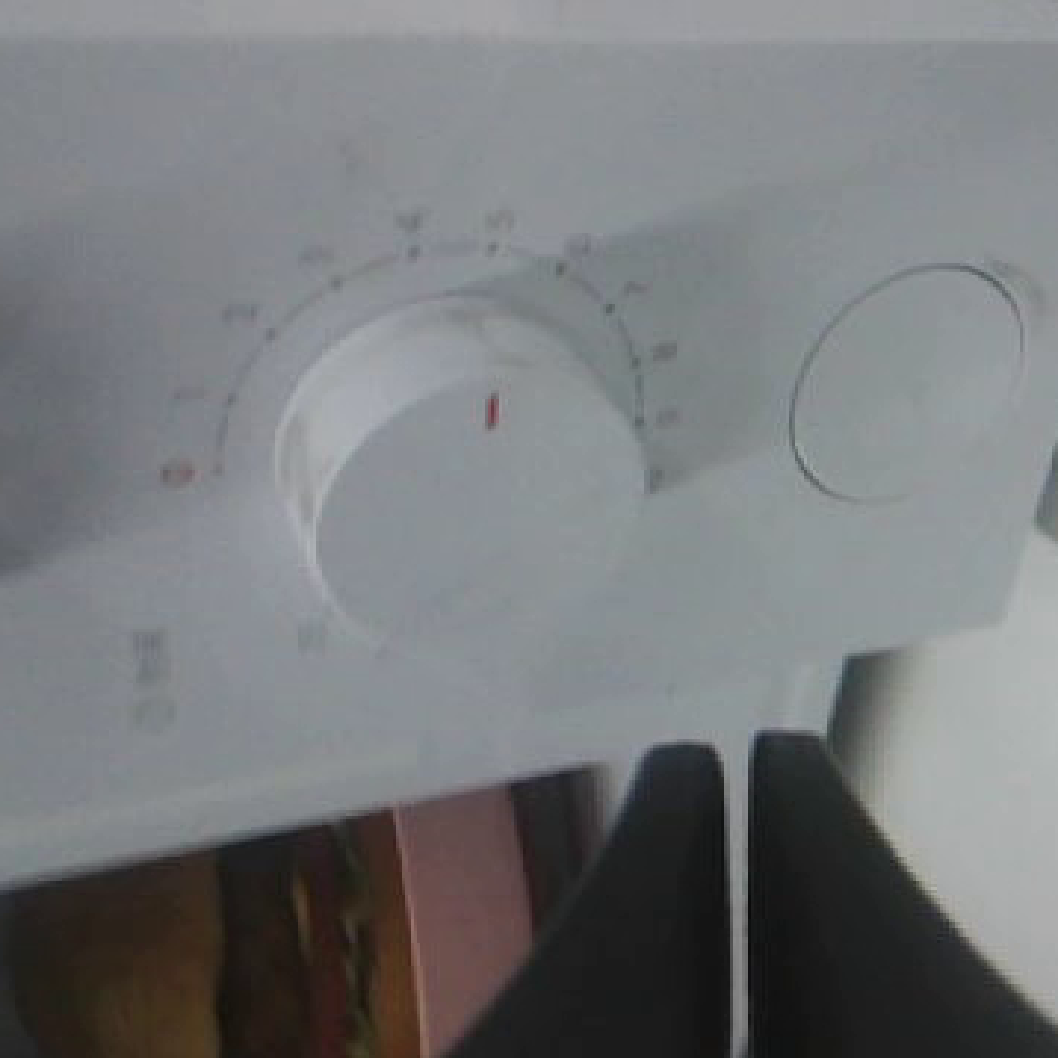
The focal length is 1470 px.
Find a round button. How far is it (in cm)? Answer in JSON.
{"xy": [908, 385], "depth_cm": 19.3}
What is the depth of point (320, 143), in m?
0.143
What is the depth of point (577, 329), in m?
0.166
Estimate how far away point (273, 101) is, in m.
0.139
